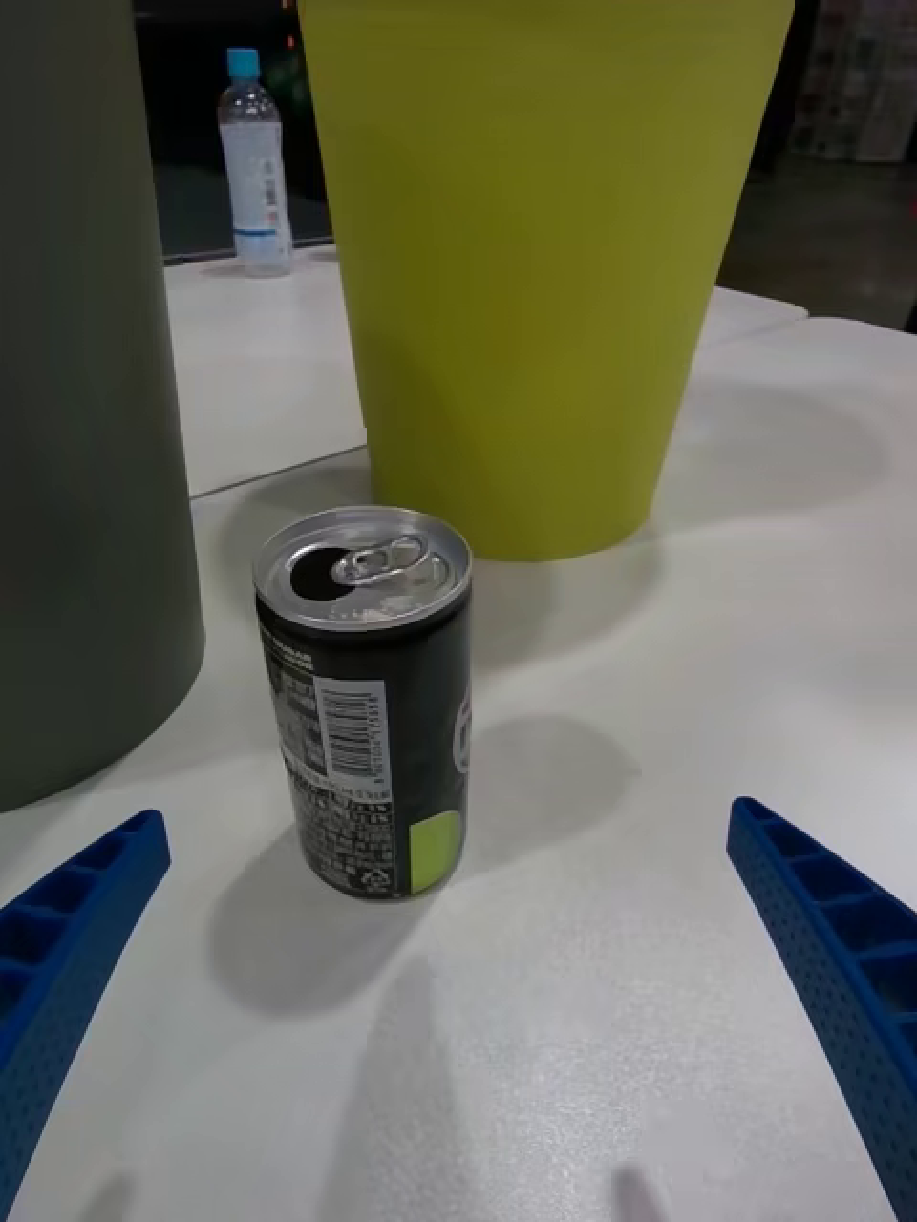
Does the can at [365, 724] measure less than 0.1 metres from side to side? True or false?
True
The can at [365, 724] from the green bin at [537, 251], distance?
0.197 metres
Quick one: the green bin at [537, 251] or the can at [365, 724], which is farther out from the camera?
The green bin
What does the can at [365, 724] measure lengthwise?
0.112 metres
